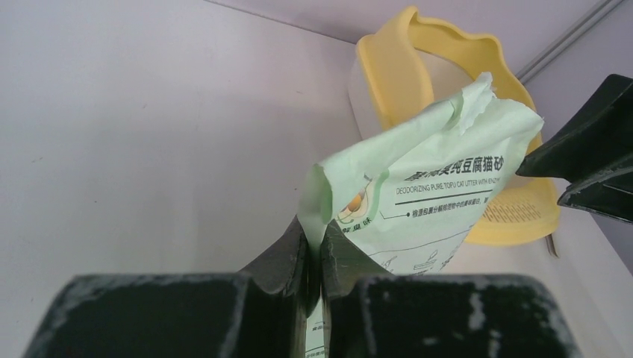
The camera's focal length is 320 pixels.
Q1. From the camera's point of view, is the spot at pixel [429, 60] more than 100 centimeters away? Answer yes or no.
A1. no

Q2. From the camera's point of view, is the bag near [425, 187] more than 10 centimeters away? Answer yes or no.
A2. yes

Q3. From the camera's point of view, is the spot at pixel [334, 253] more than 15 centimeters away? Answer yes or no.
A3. no

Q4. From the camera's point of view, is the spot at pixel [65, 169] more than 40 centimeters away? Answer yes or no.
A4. no

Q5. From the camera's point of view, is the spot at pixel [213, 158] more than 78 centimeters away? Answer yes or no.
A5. no

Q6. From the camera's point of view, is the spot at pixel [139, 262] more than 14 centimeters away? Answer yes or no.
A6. yes

